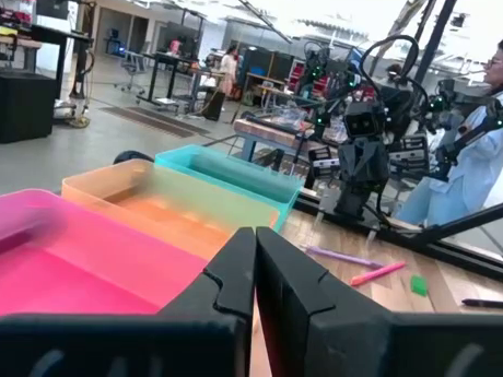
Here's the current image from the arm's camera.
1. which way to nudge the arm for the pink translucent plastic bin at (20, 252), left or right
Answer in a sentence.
With the gripper as reference, the pink translucent plastic bin at (20, 252) sits to the left.
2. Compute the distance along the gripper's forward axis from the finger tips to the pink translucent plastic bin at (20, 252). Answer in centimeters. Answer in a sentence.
The forward offset of the pink translucent plastic bin at (20, 252) from the gripper's fingertips along the gripper's pointing direction is 23.8 cm.
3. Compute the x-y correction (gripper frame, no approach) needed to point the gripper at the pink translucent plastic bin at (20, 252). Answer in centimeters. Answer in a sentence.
To center the pink translucent plastic bin at (20, 252) on the tool axis, the gripper moves 23.8 cm to the left and 14.8 cm down.
